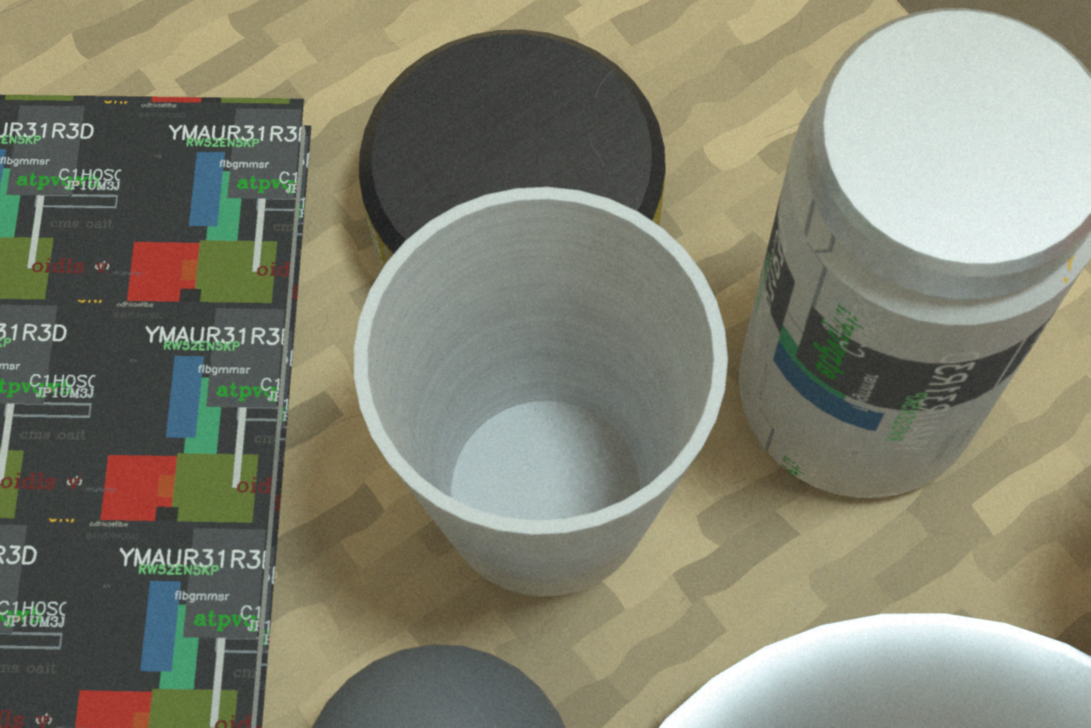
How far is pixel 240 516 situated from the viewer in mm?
461

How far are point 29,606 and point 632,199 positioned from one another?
0.629 ft

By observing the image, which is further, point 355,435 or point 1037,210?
point 355,435

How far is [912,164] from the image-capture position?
35.2 cm

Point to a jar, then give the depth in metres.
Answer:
(917, 247), 0.345 metres

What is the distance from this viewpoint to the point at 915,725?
0.446 metres

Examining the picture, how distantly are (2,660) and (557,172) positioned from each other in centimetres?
19.4

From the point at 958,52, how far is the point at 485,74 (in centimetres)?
16.4

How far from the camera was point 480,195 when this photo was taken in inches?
18.69

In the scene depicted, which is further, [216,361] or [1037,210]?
[216,361]

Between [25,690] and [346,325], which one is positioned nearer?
[25,690]

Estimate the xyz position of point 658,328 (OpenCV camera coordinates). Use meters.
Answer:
(0.027, -0.009, 0.421)

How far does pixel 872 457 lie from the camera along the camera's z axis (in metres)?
0.441

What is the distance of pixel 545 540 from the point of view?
378 mm

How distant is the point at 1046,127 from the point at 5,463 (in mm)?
281

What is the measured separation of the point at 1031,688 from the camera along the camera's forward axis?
443 millimetres

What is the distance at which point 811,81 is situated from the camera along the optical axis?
527mm

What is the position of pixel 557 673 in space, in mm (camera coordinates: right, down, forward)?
(3, 82, 461)
